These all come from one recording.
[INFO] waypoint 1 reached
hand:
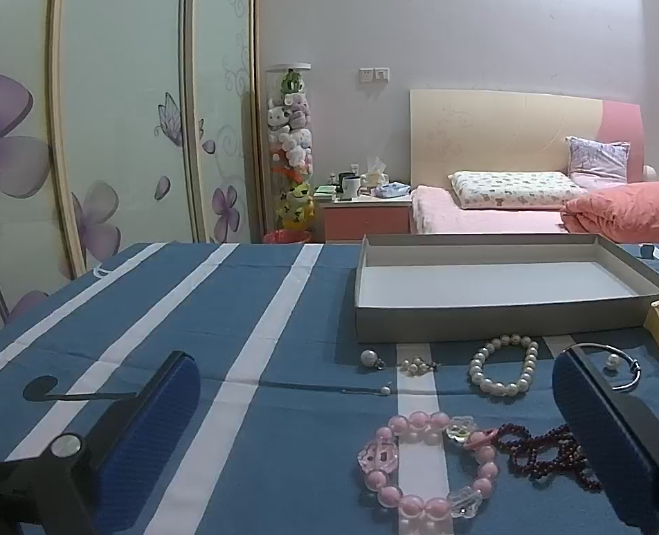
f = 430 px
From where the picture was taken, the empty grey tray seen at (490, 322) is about 0.34 meters away.
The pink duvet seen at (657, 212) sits 1.10 meters from the camera.
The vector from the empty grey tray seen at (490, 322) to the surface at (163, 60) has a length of 1.49 meters.
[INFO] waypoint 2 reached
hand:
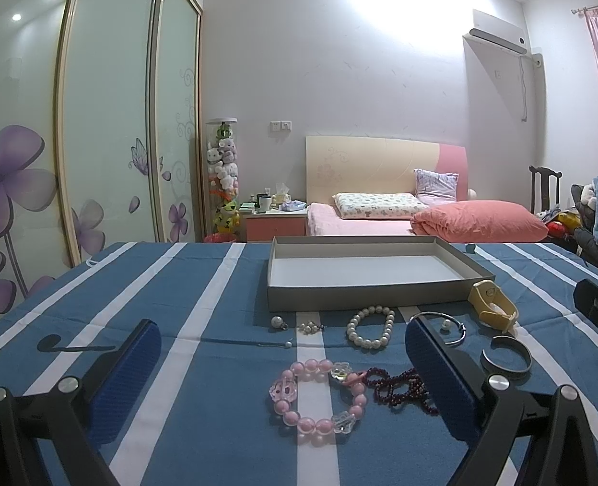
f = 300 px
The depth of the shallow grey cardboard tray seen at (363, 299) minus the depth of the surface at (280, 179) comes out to -2.06 meters.
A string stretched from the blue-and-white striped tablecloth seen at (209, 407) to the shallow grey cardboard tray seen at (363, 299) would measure 0.22 meters.
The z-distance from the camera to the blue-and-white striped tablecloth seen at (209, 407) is 0.21 meters.
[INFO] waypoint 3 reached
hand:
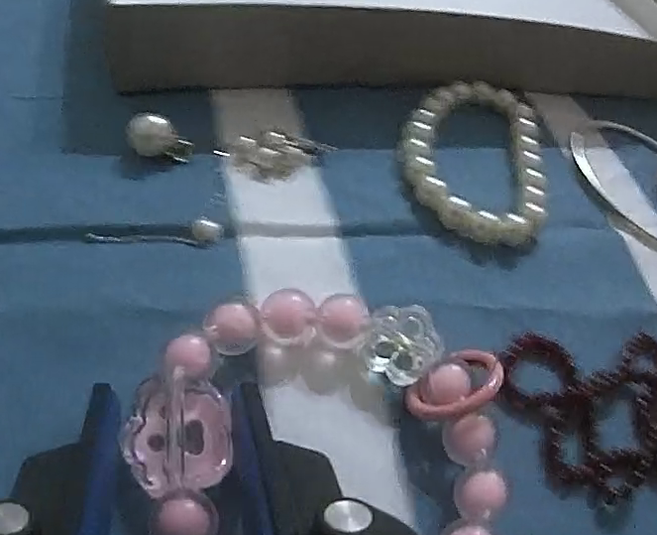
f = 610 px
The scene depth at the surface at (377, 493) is 0.13 meters.
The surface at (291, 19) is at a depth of 0.19 meters.
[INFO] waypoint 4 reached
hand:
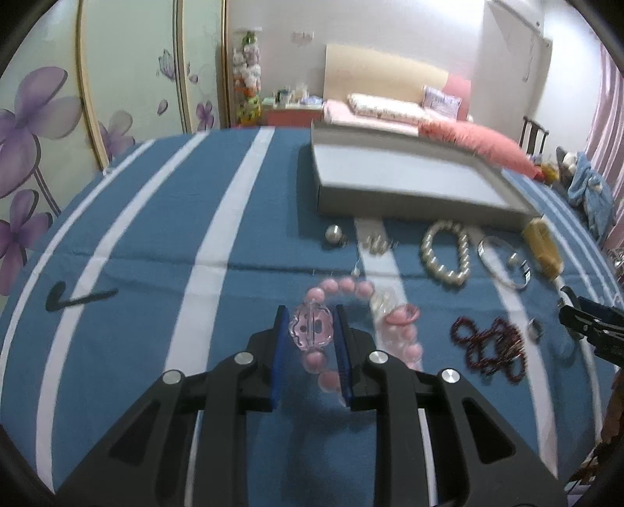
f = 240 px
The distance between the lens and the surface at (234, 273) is 0.17 meters.
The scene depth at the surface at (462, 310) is 0.16 meters.
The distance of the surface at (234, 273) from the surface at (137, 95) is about 1.15 meters.
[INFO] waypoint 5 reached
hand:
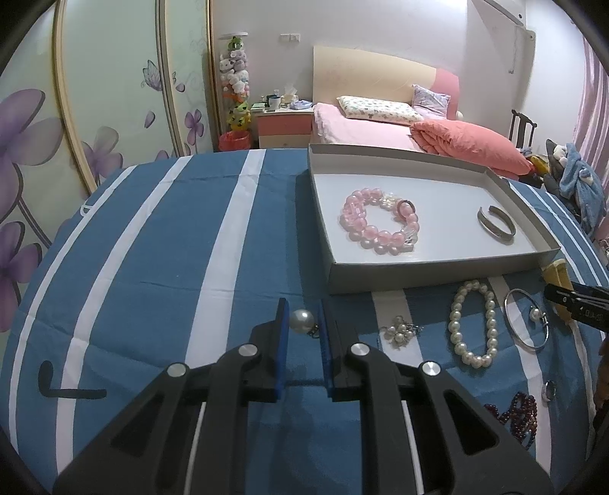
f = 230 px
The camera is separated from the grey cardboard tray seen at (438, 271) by 0.16 meters.
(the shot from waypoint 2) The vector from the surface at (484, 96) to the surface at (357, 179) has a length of 1.64 meters.
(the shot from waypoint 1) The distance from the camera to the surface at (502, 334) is 0.34 meters.
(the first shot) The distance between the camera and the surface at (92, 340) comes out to 0.38 meters.
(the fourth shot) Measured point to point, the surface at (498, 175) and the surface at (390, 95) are 1.99 meters apart.
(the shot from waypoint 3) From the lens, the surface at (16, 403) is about 0.12 meters away.
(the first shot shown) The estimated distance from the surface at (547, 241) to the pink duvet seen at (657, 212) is 1.00 meters.
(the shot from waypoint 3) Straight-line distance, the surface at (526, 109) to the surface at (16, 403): 0.20 meters.
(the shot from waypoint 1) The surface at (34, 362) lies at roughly 0.33 meters from the camera.
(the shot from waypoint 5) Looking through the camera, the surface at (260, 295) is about 0.17 meters away.
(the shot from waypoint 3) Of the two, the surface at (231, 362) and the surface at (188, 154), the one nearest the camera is the surface at (231, 362).
